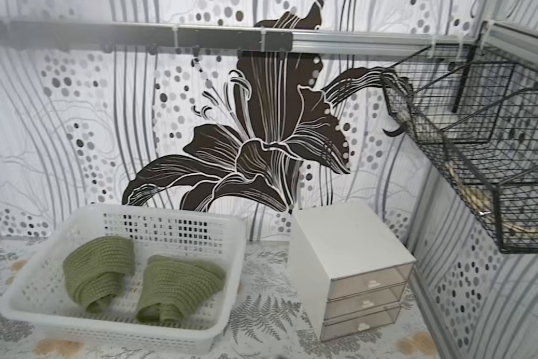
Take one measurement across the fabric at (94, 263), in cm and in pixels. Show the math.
Actual span ≈ 10.9 cm
Edge pixels: (77, 248), (123, 288)
Span in pixels = √((123 − 77)² + (288 − 248)²) = 61 px
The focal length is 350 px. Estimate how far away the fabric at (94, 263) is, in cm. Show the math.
Depth = focal length × actual span ÷ span in pixels = 350 × 10.9 ÷ 61 = 62.5 cm
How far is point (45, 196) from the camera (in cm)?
78.6
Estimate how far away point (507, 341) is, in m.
0.54
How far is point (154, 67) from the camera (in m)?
0.64
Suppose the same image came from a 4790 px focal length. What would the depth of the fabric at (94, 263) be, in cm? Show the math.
Depth = focal length × actual span ÷ span in pixels = 4790 × 10.9 ÷ 61 = 855.9 cm
